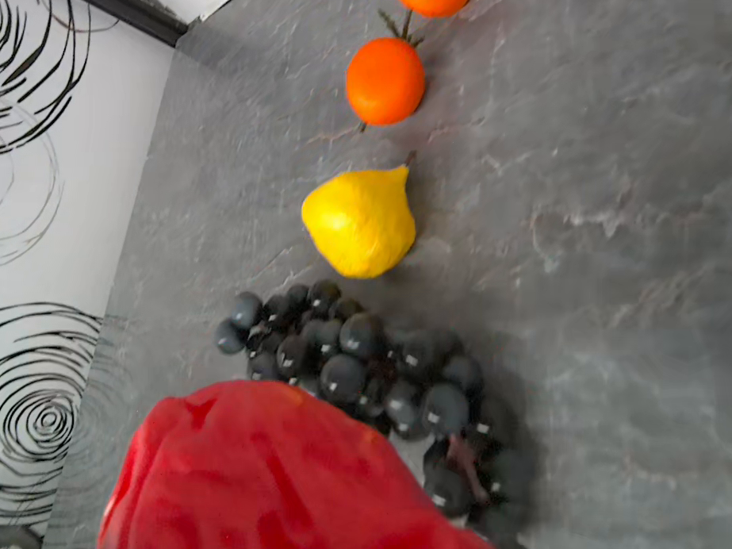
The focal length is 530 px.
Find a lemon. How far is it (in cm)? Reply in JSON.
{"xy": [358, 217], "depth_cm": 25.1}
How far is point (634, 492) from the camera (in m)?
0.173
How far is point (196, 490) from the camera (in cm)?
7.7
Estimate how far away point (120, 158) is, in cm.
76.3
